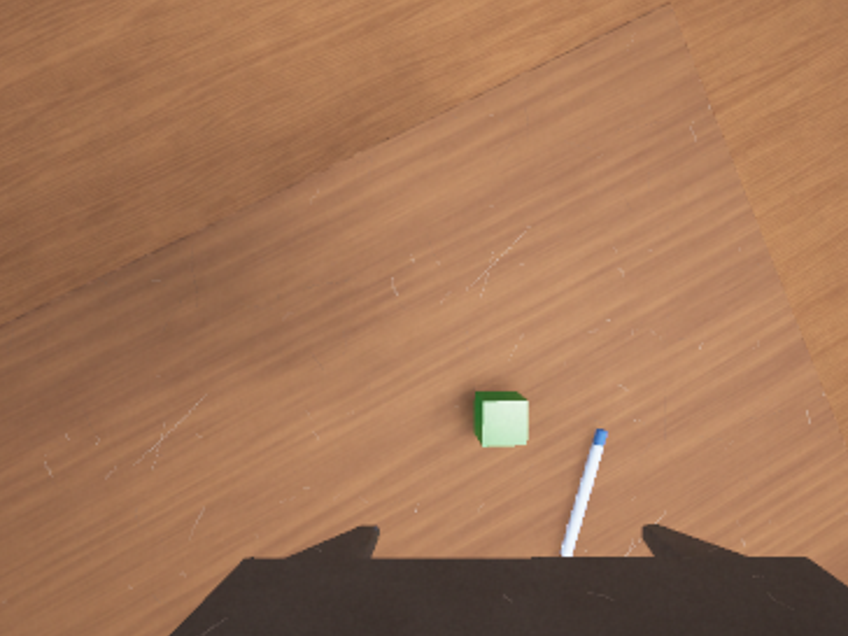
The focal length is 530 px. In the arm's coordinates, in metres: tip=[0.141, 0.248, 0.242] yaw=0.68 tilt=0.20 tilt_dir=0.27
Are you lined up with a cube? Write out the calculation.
Cube: pixel (502, 418)
Going straight down, the gripper lands at: (438, 393)
Offset right in the picture ≈ 0.037 m
Offset up in the picture ≈ -0.011 m
Picture right, in the arm's axes = (cos(yaw), sin(yaw)) = (cos(0.68), sin(0.68)) = (0.778, 0.629)
Picture up, in the arm's axes = (-sin(yaw), cos(yaw)) = (-0.629, 0.778)
Move = offset right × picture right + offset up × picture up = 0.037 × (0.778, 0.629) + (-0.011) × (-0.629, 0.778) = (0.036, 0.015) m
Target = tip + move = (0.141, 0.248) + (0.036, 0.015) = (0.177, 0.263) m
Length of the move = √(0.036² + 0.015²) = 0.039 m
Lined up (within 0.02 m)? 0.039 ≥ 0.02, so no
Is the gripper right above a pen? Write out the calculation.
Pen: pixel (583, 492)
Going straight down, the gripper lands at: (438, 393)
Offset right in the picture ≈ 0.102 m
Offset up in the picture ≈ -0.075 m
Picture right, in the arm's axes = (cos(yaw), sin(yaw)) = (cos(0.68), sin(0.68)) = (0.778, 0.629)
Picture up, in the arm's axes = (-sin(yaw), cos(yaw)) = (-0.629, 0.778)
Move = offset right × picture right + offset up × picture up = 0.102 × (0.778, 0.629) + (-0.075) × (-0.629, 0.778) = (0.127, 0.006) m
Target = tip + move = (0.141, 0.248) + (0.127, 0.006) = (0.268, 0.254) m
Length of the move = √(0.127² + 0.006²) = 0.127 m
Lined up (within 0.02 m)? 0.127 ≥ 0.02, so no
